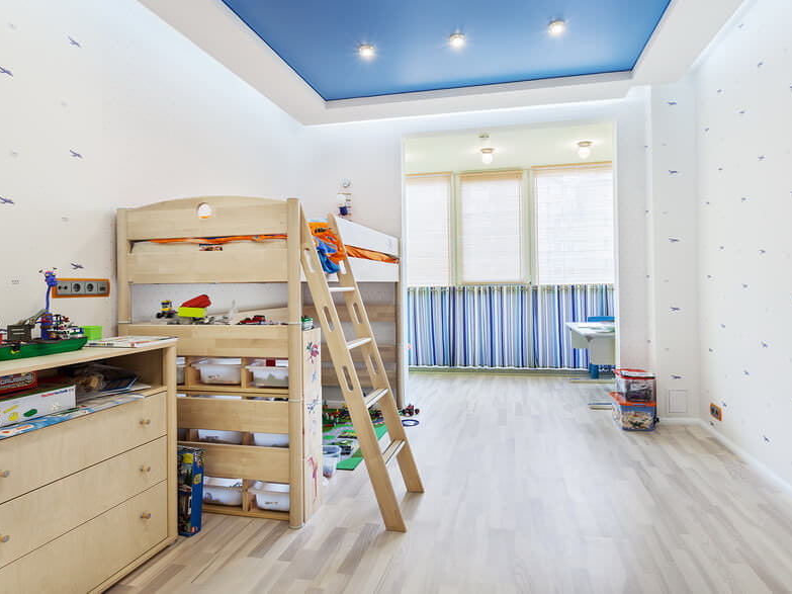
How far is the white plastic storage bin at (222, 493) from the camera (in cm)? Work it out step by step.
Endpoints: (203, 491), (242, 491)
Real size ≈ 18.9 cm
Size in the image = 242 - 203 = 39 px
Focal length ≈ 490 px
Depth = focal length × real size / size in the image = 490 × 18.9 / 39 = 237.5 cm
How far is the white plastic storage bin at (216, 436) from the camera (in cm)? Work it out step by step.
Endpoints: (195, 435), (243, 438)
Real size ≈ 22.8 cm
Size in the image = √((243 - 195)² + (438 - 435)²) = 48 px
Depth = focal length × real size / size in the image = 490 × 22.8 / 48 = 232.8 cm
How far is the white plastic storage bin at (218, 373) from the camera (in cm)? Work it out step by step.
Endpoints: (195, 368), (241, 368)
Real size ≈ 22.2 cm
Size in the image = 241 - 195 = 46 px
Depth = focal length × real size / size in the image = 490 × 22.2 / 46 = 236.5 cm
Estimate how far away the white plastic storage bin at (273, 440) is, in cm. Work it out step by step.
Endpoints: (252, 439), (289, 441)
Real size ≈ 17.2 cm
Size in the image = √((289 - 252)² + (441 - 439)²) = 37 px
Depth = focal length × real size / size in the image = 490 × 17.2 / 37 = 227.8 cm
